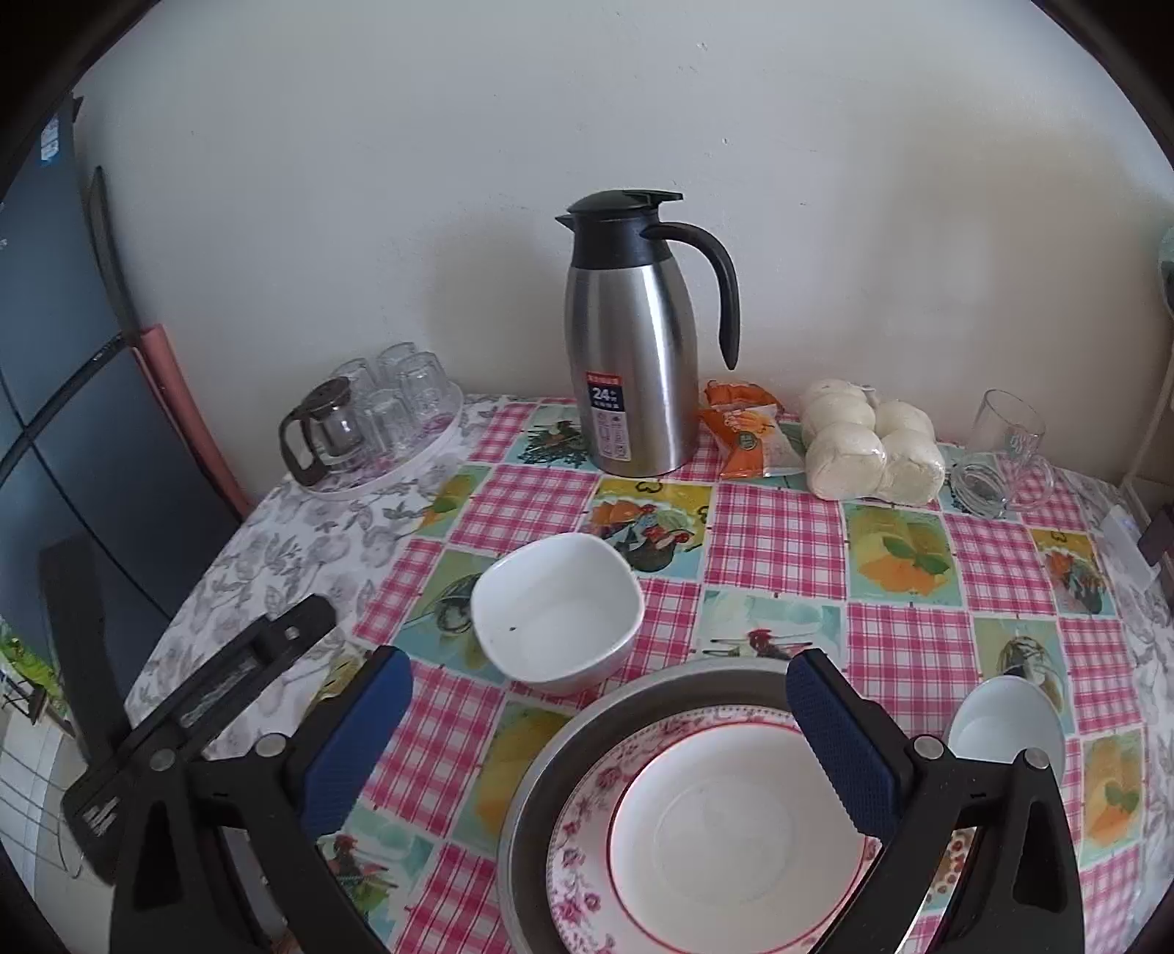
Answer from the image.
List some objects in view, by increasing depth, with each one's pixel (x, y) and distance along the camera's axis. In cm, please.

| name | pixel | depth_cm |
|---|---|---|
| pink floral plate | [717, 829] | 20.2 |
| round metal tray | [552, 778] | 21.0 |
| white steamed bun pack | [889, 451] | 34.6 |
| small white bowl | [558, 614] | 35.3 |
| orange snack bag | [742, 416] | 43.7 |
| clear glass cup | [389, 425] | 50.8 |
| glass teapot | [328, 417] | 50.8 |
| clear glass cup | [425, 389] | 55.0 |
| clear glass cup | [387, 362] | 57.4 |
| clear glass cup | [359, 372] | 57.9 |

